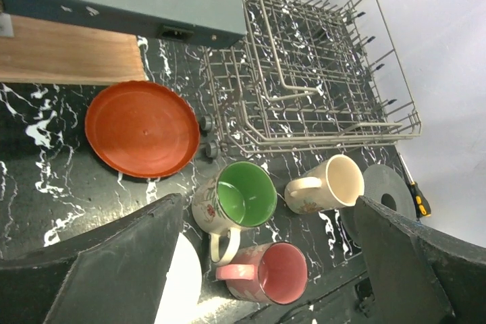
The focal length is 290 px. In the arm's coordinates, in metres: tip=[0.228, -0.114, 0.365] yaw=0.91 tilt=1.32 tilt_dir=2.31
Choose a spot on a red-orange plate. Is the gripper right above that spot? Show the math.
Red-orange plate: pixel (142, 127)
Where the gripper would land: (134, 255)
Error right in the image: about -0.022 m, after correcting for the viewing angle (in raw pixels, the point is right of the landing spot)
Error up in the image: about 0.203 m
Image right, in the arm's axes = (cos(yaw), sin(yaw)) = (cos(0.91), sin(0.91)) = (0.614, 0.790)
Image up, in the arm's axes = (-sin(yaw), cos(yaw)) = (-0.790, 0.614)
Move = error right * image right + error up * image up = -0.022 * (0.614, 0.790) + 0.203 * (-0.790, 0.614) = (-0.174, 0.107) m
Target = tip + move = (0.228, -0.114) + (-0.174, 0.107) = (0.054, -0.007) m
Length of the move = sqrt((-0.174)^2 + 0.107^2) = 0.204 m
Lined up (within 0.02 m)? 0.204 >= 0.02, so no
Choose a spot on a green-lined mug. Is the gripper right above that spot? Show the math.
Green-lined mug: pixel (233, 204)
Where the gripper would land: (134, 255)
Error right in the image: about 0.145 m
Error up in the image: about 0.094 m
Image right, in the arm's axes = (cos(yaw), sin(yaw)) = (cos(0.91), sin(0.91)) = (0.614, 0.790)
Image up, in the arm's axes = (-sin(yaw), cos(yaw)) = (-0.790, 0.614)
Move = error right * image right + error up * image up = 0.145 * (0.614, 0.790) + 0.094 * (-0.790, 0.614) = (0.015, 0.172) m
Target = tip + move = (0.228, -0.114) + (0.015, 0.172) = (0.243, 0.058) m
Length of the move = sqrt(0.015^2 + 0.172^2) = 0.173 m
Lined up (within 0.02 m)? 0.173 >= 0.02, so no
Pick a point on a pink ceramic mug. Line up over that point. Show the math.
Pink ceramic mug: pixel (254, 283)
Where the gripper would land: (134, 255)
Error right in the image: about 0.138 m
Error up in the image: about -0.038 m
Image right, in the arm's axes = (cos(yaw), sin(yaw)) = (cos(0.91), sin(0.91)) = (0.614, 0.790)
Image up, in the arm's axes = (-sin(yaw), cos(yaw)) = (-0.790, 0.614)
Move = error right * image right + error up * image up = 0.138 * (0.614, 0.790) + (-0.038) * (-0.790, 0.614) = (0.115, 0.086) m
Target = tip + move = (0.228, -0.114) + (0.115, 0.086) = (0.343, -0.028) m
Length of the move = sqrt(0.115^2 + 0.086^2) = 0.144 m
Already lined up (within 0.02 m)? 0.144 >= 0.02, so no
